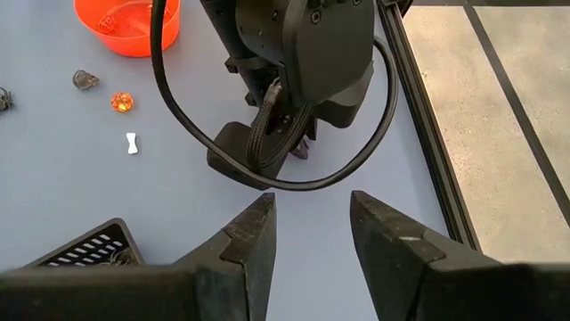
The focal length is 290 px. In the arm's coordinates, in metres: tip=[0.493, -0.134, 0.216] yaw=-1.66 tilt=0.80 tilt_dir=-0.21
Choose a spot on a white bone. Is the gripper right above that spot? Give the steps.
White bone: at (131, 136)
Spot straight below the gripper: (268, 264)
Gap right in the picture ≈ -0.158 m
Gap up in the picture ≈ 0.131 m
Picture right, in the arm's axes = (cos(yaw), sin(yaw)) = (cos(-1.66), sin(-1.66)) = (-0.089, -0.996)
Picture up, in the arm's axes = (-sin(yaw), cos(yaw)) = (0.996, -0.089)
Move = gap right · picture right + gap up · picture up = -0.158 · (-0.089, -0.996) + 0.131 · (0.996, -0.089) = (0.145, 0.146) m
New position = tip + move = (0.493, -0.134) + (0.145, 0.146) = (0.638, 0.012) m
Length of the move = √(0.145² + 0.146²) = 0.206 m
Lined up (within 0.02 m)? 0.206 ≥ 0.02, so no
